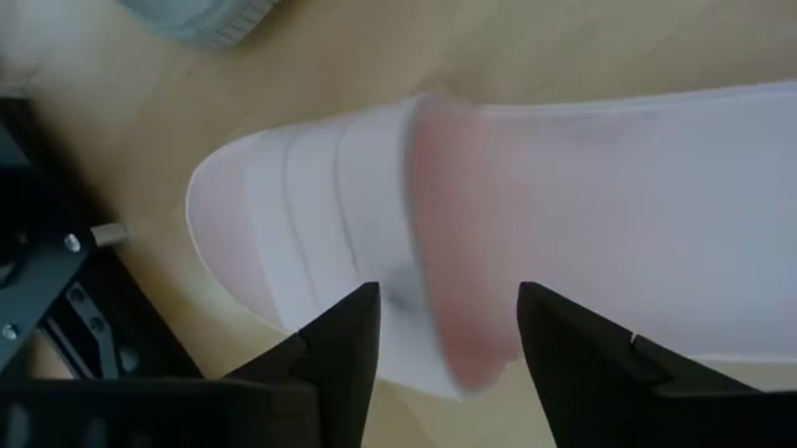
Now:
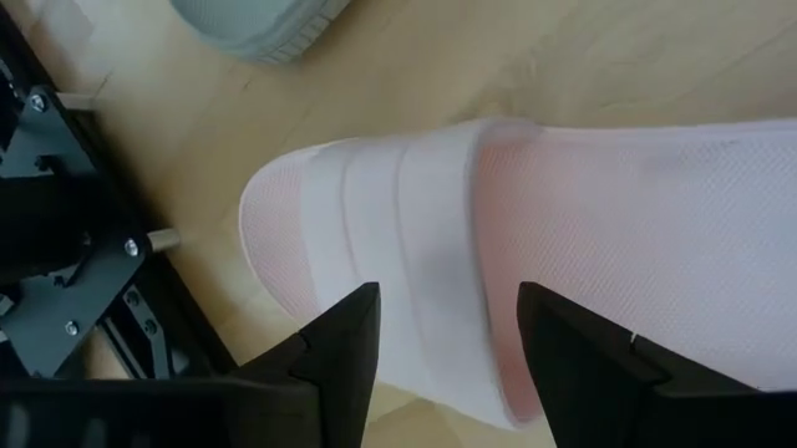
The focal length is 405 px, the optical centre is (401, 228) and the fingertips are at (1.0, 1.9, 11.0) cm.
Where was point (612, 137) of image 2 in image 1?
[545, 116]
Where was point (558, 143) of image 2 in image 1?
[495, 119]
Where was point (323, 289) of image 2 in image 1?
[273, 280]
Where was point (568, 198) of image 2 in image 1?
[506, 176]
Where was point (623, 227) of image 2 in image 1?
[558, 203]
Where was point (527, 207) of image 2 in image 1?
[468, 186]
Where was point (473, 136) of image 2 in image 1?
[407, 112]
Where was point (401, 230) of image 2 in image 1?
[340, 210]
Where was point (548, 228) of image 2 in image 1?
[489, 206]
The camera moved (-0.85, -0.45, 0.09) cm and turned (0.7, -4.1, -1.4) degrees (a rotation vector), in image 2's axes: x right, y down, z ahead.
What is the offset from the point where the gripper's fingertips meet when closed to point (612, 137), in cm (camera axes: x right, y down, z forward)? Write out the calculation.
In image 1: (545, 116)
Lens distortion: small
Without the rotation = (545, 116) rotated by (-0.7, 4.1, 1.4) degrees = (581, 122)
Shift in x = 581 - 612 = -31 px
Pixels from centre = 581 - 401 = 180 px
Depth = (focal length × move right - pixels from centre × move ahead) / shift = (405 × (-0.85) - 180 × 0.09) / (-31) = (-344.25 - 16.2) / (-31) = -360.45 / (-31) = 11.6 cm
Right of the camera = (x - centre x) × depth / focal length = (612 - 401) × 11.6 / 405 = 6.0 cm
Down from the camera = (y - centre y) × depth / focal length = (137 - 228) × 11.6 / 405 = -2.6 cm
From the fingertips = (right, down, depth) - fingertips = (6.0, -2.6, 11.6) - (1.0, 1.9, 11.0) = (5.0, -4.5, 0.6) cm
Between the fingers? no
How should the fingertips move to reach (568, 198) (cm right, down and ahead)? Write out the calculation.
In image 1: (506, 176)
Lens distortion: small
Without the rotation = (506, 176) rotated by (-0.7, 4.1, 1.4) degrees = (539, 183)
Shift in x = 539 - 568 = -29 px
Pixels from centre = 539 - 401 = 138 px
Depth = (focal length × move right - pixels from centre × move ahead) / shift = (405 × (-0.85) - 138 × 0.09) / (-29) = (-344.25 - 12.42) / (-29) = -356.67 / (-29) = 12.3 cm
Right of the camera = (x - centre x) × depth / focal length = (568 - 401) × 12.3 / 405 = 5.1 cm
Down from the camera = (y - centre y) × depth / focal length = (198 - 228) × 12.3 / 405 = -0.9 cm
From the fingertips = (right, down, depth) - fingertips = (5.1, -0.9, 12.3) - (1.0, 1.9, 11.0) = (4.1, -2.8, 1.3) cm
Between the fingers? no
